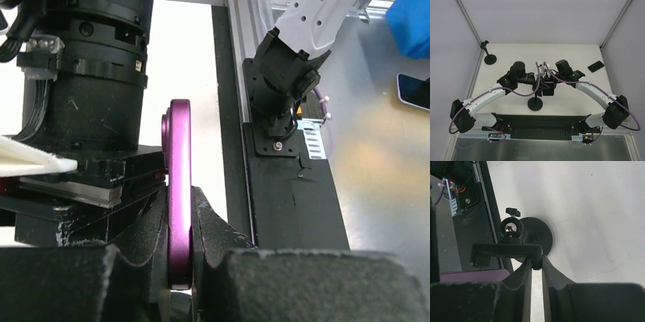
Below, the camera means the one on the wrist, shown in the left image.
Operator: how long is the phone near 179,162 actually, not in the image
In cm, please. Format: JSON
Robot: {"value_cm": 6.9}
